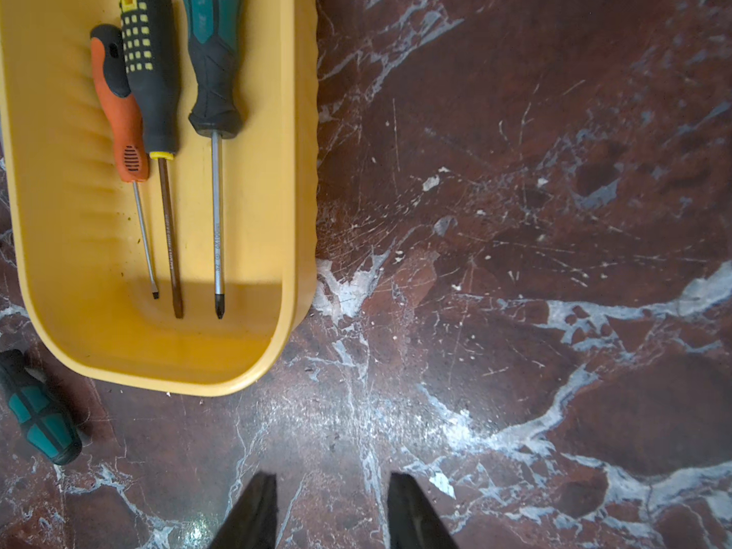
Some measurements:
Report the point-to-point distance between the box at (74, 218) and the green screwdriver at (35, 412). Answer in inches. 6.1 inches or so.
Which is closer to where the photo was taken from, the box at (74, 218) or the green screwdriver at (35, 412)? The box is in front.
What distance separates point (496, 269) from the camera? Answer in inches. Looks like 7.5 inches.
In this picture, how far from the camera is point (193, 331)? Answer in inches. Estimated at 8.7 inches.
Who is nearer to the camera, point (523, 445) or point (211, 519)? Point (523, 445) is closest.
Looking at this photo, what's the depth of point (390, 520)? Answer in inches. Around 3.7 inches.
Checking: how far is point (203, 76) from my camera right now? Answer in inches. Its depth is about 7.1 inches.
